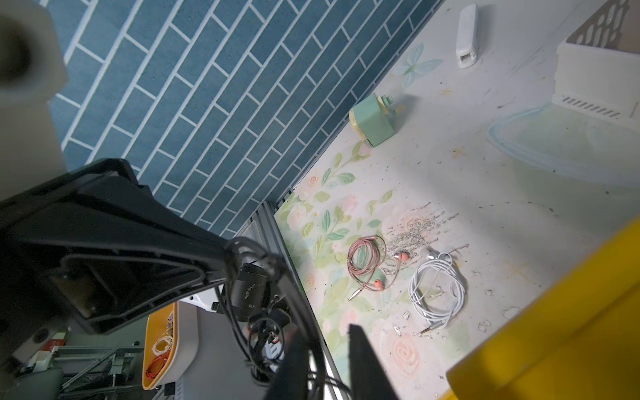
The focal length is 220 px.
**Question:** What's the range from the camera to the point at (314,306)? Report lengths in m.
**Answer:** 0.435m

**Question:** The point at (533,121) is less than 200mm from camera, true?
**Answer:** No

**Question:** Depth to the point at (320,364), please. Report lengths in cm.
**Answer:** 9.6cm

